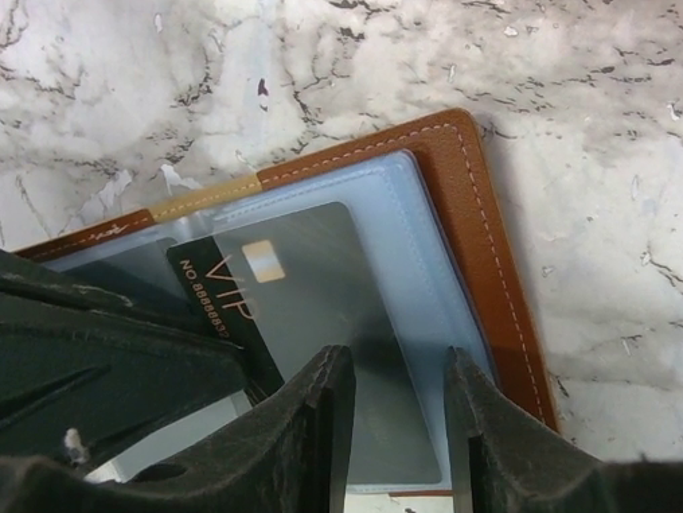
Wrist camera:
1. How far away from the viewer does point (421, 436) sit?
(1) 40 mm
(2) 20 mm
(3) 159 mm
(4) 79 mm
3
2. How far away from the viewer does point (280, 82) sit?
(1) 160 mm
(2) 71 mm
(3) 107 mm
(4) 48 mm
1
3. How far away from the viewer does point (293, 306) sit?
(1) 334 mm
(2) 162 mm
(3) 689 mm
2
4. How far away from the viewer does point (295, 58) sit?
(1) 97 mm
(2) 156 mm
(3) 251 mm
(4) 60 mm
2
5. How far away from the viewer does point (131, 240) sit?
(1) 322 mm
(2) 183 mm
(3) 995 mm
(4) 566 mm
2
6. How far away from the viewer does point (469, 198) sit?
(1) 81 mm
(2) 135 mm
2
